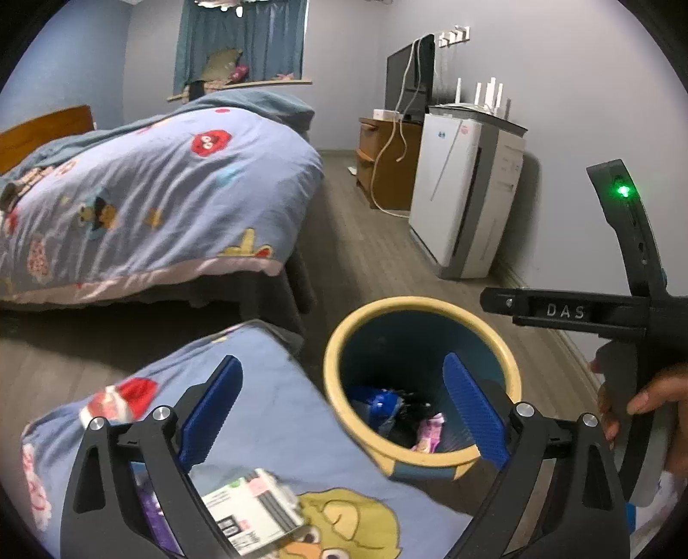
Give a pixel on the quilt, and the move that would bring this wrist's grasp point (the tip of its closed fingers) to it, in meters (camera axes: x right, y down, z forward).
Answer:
(274, 412), offset (-0.079, 0.112, 0.141)

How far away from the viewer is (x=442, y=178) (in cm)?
83.1

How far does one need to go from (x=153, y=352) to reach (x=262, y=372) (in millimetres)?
490

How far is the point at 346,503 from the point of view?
19.2 cm

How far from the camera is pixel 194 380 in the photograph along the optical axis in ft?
0.939

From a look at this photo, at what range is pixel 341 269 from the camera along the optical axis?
0.935m

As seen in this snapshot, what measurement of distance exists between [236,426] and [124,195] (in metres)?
0.488

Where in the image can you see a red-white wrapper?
[116,401]

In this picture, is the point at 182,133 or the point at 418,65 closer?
the point at 182,133

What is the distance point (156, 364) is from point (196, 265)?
0.162 metres

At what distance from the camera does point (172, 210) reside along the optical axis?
379mm

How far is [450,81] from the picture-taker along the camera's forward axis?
39.46 inches

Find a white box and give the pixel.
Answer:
(254,511)

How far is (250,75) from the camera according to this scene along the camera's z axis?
2.319 meters

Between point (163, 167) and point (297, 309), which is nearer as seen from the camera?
point (163, 167)

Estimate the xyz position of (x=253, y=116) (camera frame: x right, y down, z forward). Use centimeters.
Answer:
(-20.1, -37.2, 47.9)

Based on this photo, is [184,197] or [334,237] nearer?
[184,197]

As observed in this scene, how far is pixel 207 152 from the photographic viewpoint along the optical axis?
378 mm

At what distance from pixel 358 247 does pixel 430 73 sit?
926 mm

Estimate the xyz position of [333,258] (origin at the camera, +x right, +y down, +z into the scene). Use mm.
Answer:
(-39, -98, 992)
